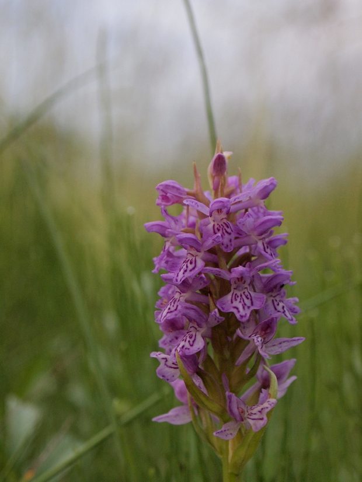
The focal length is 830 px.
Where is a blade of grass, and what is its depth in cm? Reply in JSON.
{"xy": [76, 301], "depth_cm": 25.9}
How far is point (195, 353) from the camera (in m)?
0.213
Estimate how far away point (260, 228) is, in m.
0.218
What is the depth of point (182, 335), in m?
0.218
